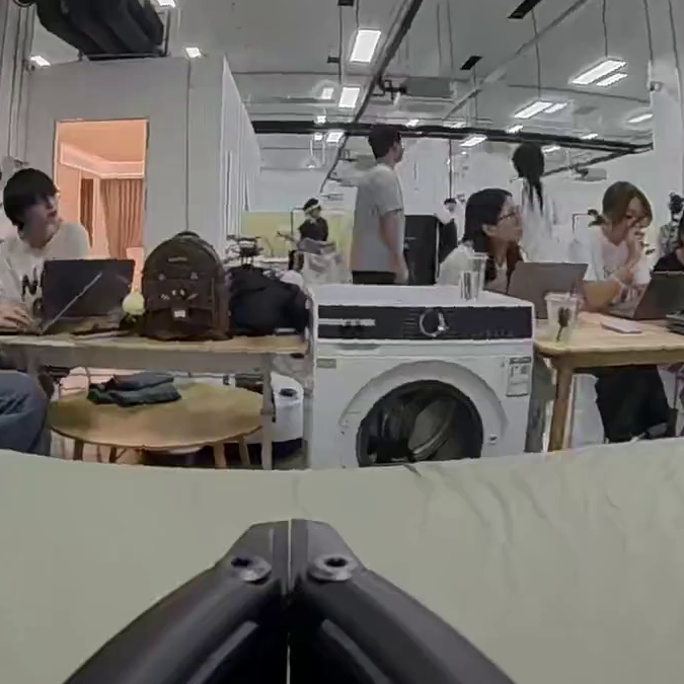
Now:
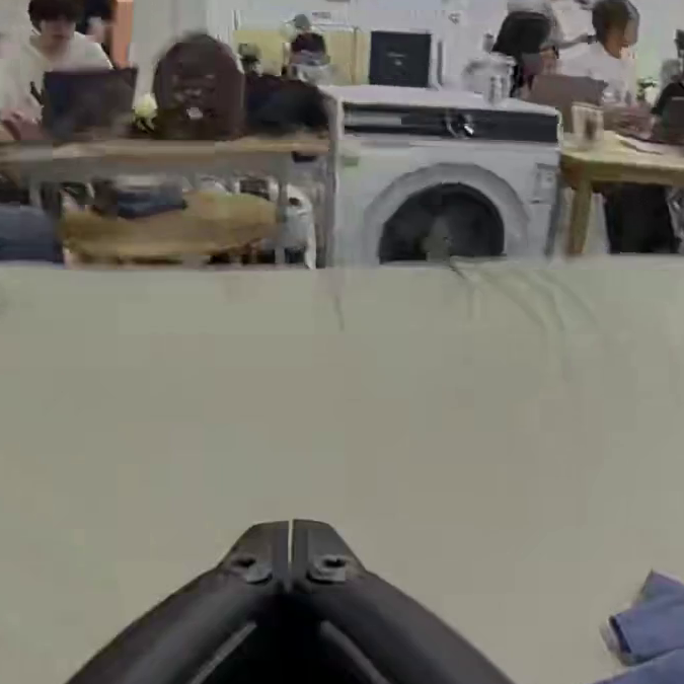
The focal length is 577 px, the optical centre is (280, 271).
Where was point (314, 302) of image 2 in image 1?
[271, 505]
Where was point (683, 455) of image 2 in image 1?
[610, 654]
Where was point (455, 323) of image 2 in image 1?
[403, 528]
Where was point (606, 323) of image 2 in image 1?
[559, 520]
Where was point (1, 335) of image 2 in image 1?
out of view
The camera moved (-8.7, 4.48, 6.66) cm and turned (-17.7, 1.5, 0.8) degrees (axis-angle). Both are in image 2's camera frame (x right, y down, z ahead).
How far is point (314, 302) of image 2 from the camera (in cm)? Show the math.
Match in image 1: (271, 505)
Lens distortion: too large to triangulate
Depth by eye ≈ 87.6 cm
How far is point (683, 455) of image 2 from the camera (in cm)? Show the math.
Match in image 1: (610, 654)
Lens distortion: too large to triangulate
Depth by eye ≈ 48.7 cm
